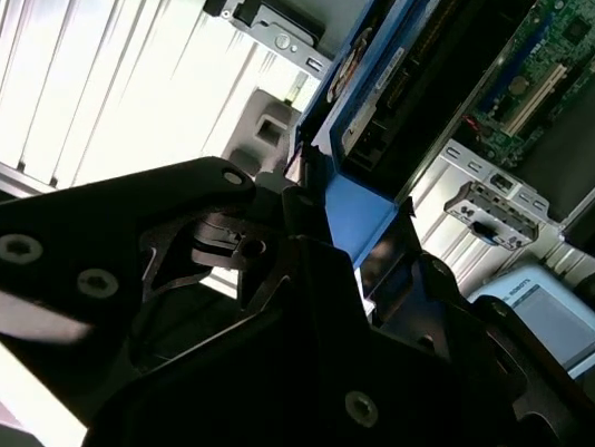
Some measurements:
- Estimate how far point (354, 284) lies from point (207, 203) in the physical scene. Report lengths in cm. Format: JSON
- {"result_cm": 3.6}
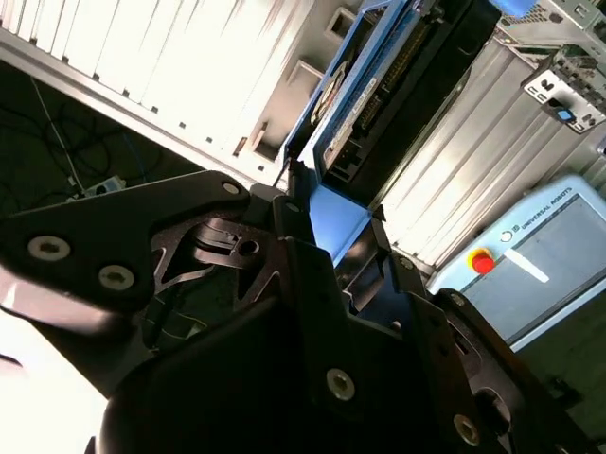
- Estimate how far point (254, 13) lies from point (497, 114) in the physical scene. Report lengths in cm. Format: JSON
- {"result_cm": 34.1}
